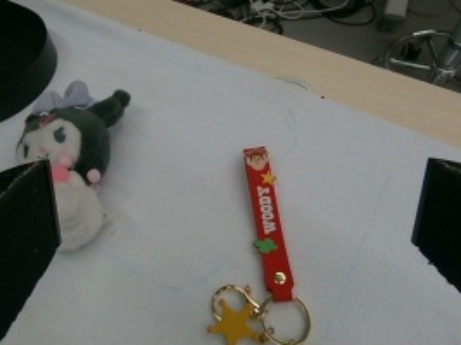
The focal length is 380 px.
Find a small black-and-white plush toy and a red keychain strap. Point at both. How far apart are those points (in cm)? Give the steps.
Small black-and-white plush toy: at (69, 121), depth ≈ 25.1 cm
Red keychain strap: at (270, 244), depth ≈ 23.9 cm
Difference in the image plane ≈ 15.4 cm
Depth difference = 25.1 − 23.9 = 1.2 cm
Total distance = √(difference in the image plane² + depth difference²) = √(15.4² + 1.2²) = 15.4 cm
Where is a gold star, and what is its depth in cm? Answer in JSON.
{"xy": [232, 326], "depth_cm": 21.4}
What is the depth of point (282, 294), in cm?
22.2
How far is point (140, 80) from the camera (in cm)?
34.9
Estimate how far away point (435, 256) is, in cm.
8.5
